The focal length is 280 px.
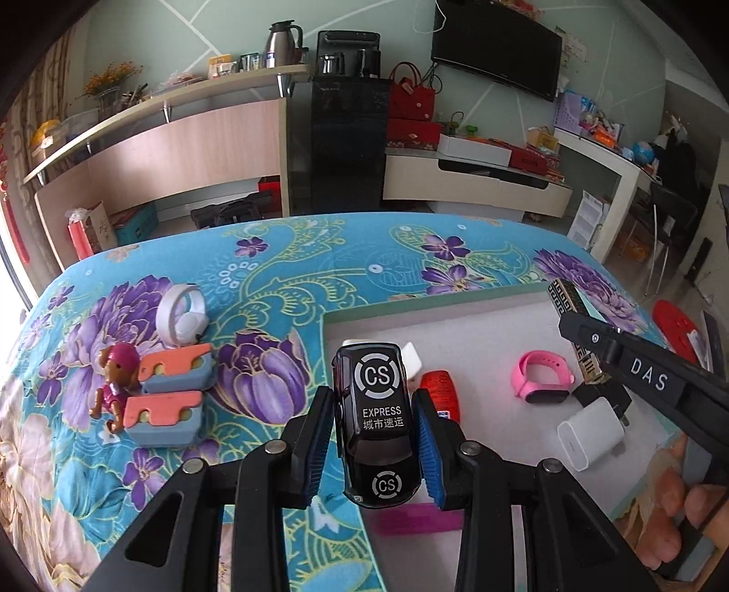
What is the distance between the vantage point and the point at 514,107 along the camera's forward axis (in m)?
1.256

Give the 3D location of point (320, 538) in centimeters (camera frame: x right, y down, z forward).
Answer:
(-2.9, 12.7, 12.6)

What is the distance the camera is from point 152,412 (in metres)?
0.149

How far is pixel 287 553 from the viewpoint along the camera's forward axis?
0.116 m

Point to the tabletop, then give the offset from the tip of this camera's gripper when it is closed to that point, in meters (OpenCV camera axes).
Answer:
(283,273), offset (-0.093, -0.086, 0.158)

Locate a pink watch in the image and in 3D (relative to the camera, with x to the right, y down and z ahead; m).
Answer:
(542, 376), at (0.155, 0.050, 0.214)

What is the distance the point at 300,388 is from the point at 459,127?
1.766 meters

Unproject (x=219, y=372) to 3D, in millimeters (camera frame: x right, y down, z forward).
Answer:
(-124, 42, 206)

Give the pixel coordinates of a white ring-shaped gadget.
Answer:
(180, 314)

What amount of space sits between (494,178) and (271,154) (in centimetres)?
115.5

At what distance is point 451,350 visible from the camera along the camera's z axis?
0.232 m

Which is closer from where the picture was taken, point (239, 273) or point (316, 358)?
point (316, 358)

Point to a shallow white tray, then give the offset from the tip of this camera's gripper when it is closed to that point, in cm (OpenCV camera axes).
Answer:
(456, 319), offset (8.2, -3.6, 12.7)

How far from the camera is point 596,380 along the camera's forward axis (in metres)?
0.131

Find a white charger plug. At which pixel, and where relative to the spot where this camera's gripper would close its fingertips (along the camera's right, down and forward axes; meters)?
(588,431), offset (0.159, 0.045, 0.015)

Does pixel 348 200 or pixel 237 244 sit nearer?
pixel 237 244

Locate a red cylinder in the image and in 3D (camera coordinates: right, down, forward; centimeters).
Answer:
(442, 394), at (4.8, 4.9, 17.8)

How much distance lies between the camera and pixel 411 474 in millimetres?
95

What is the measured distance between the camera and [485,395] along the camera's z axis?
0.202 metres

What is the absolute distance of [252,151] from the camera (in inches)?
42.44

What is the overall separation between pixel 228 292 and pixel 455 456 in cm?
26.7

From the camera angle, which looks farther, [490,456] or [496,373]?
[496,373]

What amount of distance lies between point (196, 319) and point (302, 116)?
1340mm
